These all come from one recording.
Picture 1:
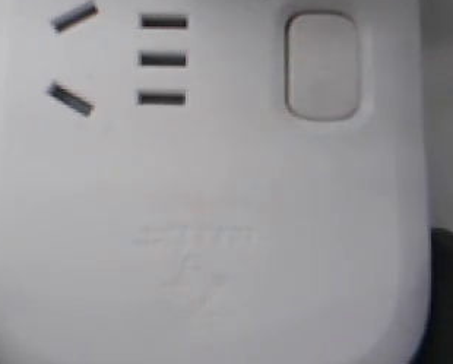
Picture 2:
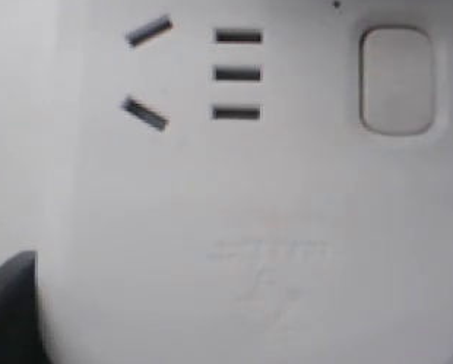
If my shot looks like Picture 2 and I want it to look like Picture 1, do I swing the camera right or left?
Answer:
right
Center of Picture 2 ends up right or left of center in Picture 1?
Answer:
left
